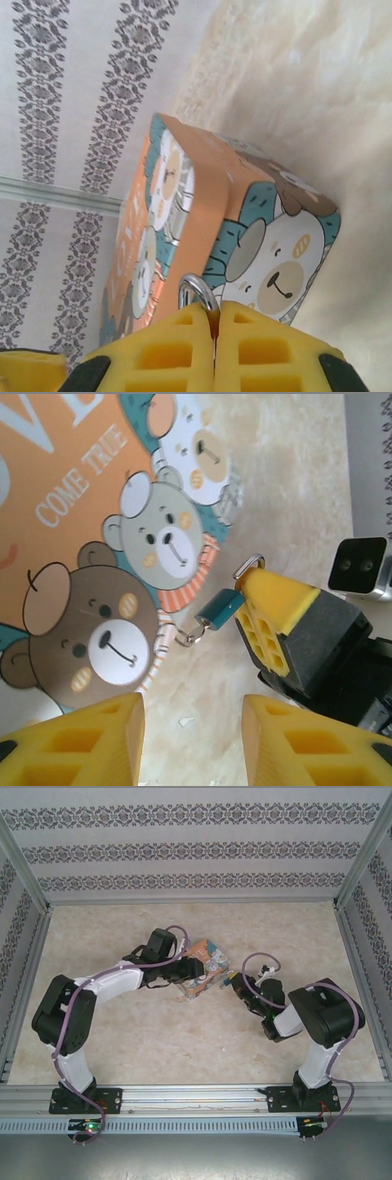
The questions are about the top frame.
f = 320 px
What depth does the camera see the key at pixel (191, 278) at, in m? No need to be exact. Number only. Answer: 0.09
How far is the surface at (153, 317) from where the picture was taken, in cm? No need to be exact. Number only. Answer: 13
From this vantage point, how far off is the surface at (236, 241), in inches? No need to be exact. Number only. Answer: 5
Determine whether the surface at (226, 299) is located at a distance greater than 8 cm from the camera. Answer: yes
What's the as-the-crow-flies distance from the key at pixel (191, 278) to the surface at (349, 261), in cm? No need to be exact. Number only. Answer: 8
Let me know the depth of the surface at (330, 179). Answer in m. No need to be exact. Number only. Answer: 0.15
